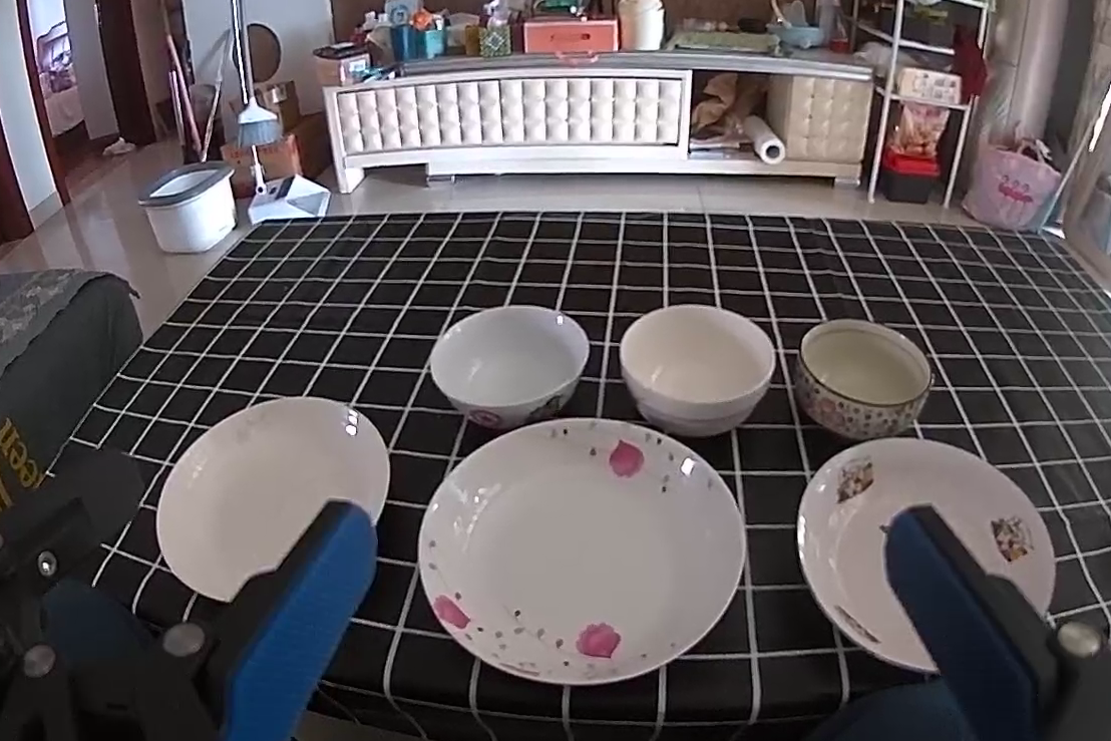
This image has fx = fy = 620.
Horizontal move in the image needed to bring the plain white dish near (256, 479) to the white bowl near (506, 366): right.
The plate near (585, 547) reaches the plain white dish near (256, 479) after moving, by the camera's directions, 24.5 cm to the left, 2.4 cm up and 1.9 cm forward.
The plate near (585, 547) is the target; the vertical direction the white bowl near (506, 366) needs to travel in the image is down.
